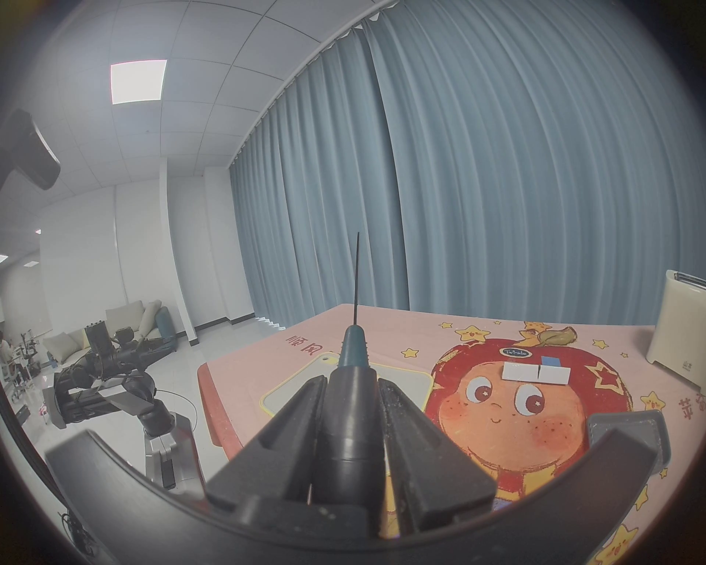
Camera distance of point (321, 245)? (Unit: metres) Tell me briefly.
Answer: About 1.61 m.
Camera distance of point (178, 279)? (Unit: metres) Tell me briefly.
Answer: About 2.08 m.
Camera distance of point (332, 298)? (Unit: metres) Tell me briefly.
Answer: About 1.66 m.
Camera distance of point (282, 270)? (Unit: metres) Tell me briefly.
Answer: About 2.10 m.
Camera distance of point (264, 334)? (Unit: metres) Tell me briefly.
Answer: About 2.41 m.
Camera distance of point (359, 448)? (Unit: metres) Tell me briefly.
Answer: About 0.05 m.
